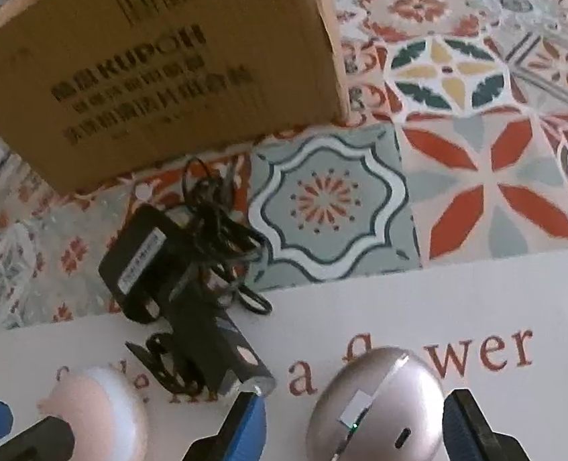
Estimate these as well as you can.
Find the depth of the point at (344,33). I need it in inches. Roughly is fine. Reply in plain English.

Approximately 12 in.

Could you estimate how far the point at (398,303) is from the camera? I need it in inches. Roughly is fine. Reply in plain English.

It's 7 in away.

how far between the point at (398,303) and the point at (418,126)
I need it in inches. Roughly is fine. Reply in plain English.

Just about 5 in.

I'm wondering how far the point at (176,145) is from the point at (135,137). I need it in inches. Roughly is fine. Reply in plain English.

Close to 1 in.

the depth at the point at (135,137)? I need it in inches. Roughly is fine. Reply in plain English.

Maybe 10 in.

